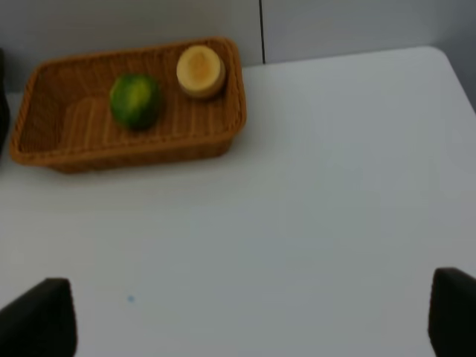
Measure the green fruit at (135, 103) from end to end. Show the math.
Physical size ≈ 7.2 cm
Edge pixels: (135, 74), (135, 129)
Size in the image = 129 - 74 = 55 px
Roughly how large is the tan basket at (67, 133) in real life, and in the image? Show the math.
Physical size ≈ 29.2 cm
Edge pixels: (16, 124), (244, 92)
Size in the image = √((244 - 16)² + (124 - 92)²) = 230 px
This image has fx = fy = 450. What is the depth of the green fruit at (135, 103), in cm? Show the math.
Distance = focal length · physical size / size in the image = 450 · 7.2 / 55 = 58.9 cm
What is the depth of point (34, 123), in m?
0.597
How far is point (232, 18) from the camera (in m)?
0.627
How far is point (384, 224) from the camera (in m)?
0.501
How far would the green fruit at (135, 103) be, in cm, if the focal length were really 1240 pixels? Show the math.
Distance = focal length · physical size / size in the image = 1240 · 7.2 / 55 = 162.3 cm
